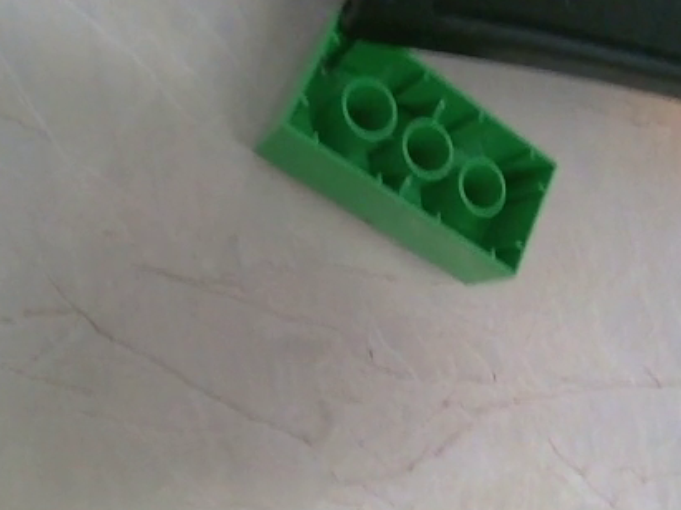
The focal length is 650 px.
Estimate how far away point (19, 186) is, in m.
0.131
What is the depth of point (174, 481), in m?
0.140
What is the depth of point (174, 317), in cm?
14.1
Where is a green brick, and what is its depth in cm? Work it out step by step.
Pixel: (410, 174)
Edge pixels: (374, 226), (458, 91)
Span in the image = sqrt((458 - 374)^2 + (226 - 91)^2) = 159 px
Real span: about 3.5 cm
Distance = focal length * real span / span in the image = 650 * 3.5 / 159 = 14.3 cm
